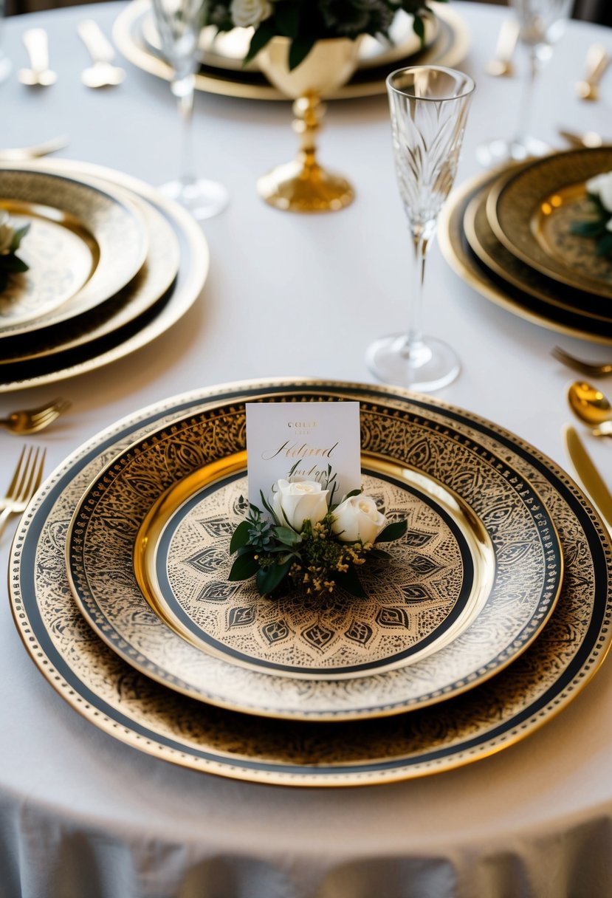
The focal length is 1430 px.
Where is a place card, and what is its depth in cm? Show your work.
Location: (303, 445)
Edges: (246, 447), (360, 444)
Apparent size = sqrt((360 - 246)**2 + (447 - 444)**2) = 114 px
Actual size ~ 6.4 cm
Distance = focal length * actual size / apparent size = 1430 * 6.4 / 114 = 80.3 cm
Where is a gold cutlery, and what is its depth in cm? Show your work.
Location: (99, 57)
Edges: (87, 19), (108, 86)
Apparent size = sqrt((108 - 87)**2 + (86 - 19)**2) = 70 px
Actual size ~ 7.0 cm
Distance = focal length * actual size / apparent size = 1430 * 7.0 / 70 = 143.0 cm
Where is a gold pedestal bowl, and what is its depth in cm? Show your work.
Location: (306, 123)
Edges: (303, 211), (319, 40)
Apparent size = sqrt((319 - 303)**2 + (211 - 40)**2) = 172 px
Actual size ~ 14.2 cm
Distance = focal length * actual size / apparent size = 1430 * 14.2 / 172 = 118.1 cm
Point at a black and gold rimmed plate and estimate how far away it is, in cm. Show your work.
Location: (297, 637)
Edges: (71, 566), (559, 580)
Apparent size = sqrt((559 - 71)**2 + (580 - 566)**2) = 488 px
Actual size ~ 27.3 cm
Distance = focal length * actual size / apparent size = 1430 * 27.3 / 488 = 80.0 cm
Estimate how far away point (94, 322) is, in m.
0.98
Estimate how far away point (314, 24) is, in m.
1.13
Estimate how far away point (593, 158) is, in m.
1.20
